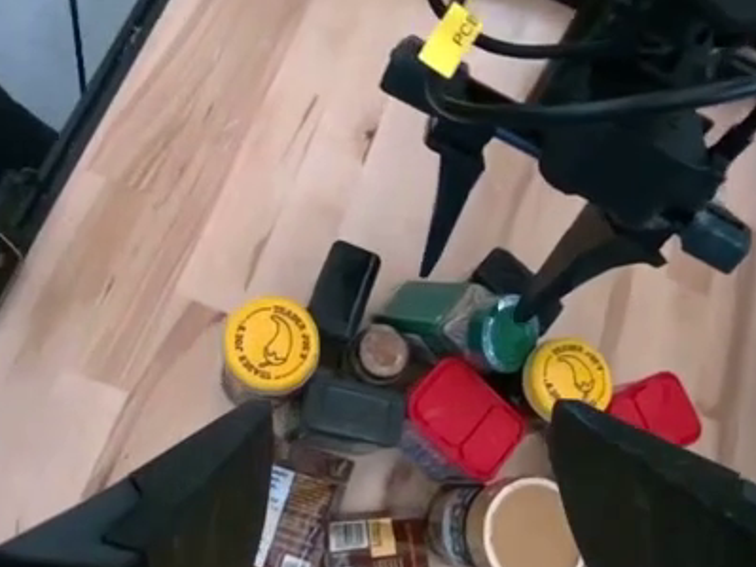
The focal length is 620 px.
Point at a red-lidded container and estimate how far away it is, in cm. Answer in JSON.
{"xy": [465, 427], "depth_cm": 34.8}
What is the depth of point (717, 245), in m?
0.27
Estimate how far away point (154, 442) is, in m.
0.39
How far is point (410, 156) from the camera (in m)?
0.48
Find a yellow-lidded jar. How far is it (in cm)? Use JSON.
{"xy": [565, 370], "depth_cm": 34.0}
